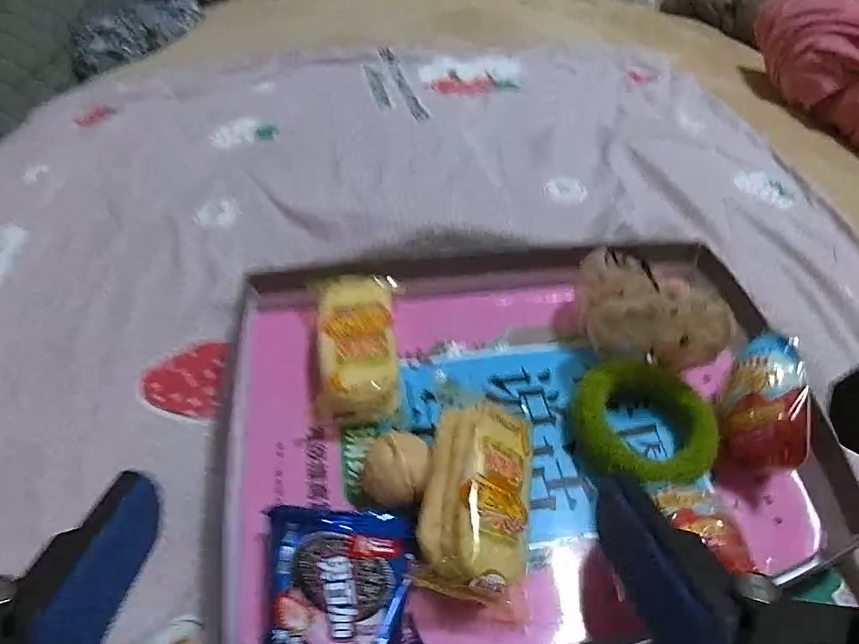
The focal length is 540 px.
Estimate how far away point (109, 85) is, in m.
0.67
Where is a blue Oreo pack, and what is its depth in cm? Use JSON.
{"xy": [335, 596], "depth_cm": 17.8}
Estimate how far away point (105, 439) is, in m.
0.25
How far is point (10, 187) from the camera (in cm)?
44.8
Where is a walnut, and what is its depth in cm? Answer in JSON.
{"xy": [395, 466], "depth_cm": 21.8}
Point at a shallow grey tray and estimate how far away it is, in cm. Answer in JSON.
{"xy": [231, 492], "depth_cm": 22.1}
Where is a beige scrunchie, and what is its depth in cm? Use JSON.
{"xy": [654, 311], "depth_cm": 24.8}
